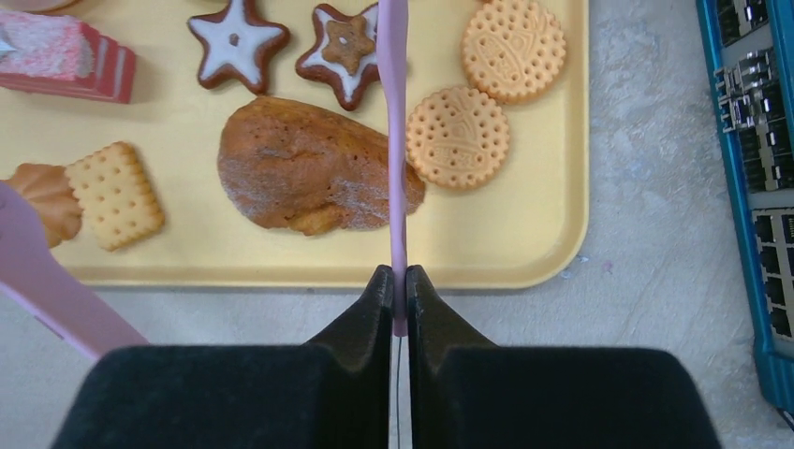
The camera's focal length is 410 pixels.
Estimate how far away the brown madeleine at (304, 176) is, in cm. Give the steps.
Actual size ≈ 5.8 cm
Edges: (295, 230), (317, 106)
Apparent size = √((317 − 295)² + (230 − 106)²) = 126 px
Distance from the camera = focal length × actual size ÷ apparent size = 410 × 5.8 ÷ 126 = 18.9 cm
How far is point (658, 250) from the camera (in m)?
0.196
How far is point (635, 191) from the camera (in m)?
0.196
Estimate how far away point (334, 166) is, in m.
0.180
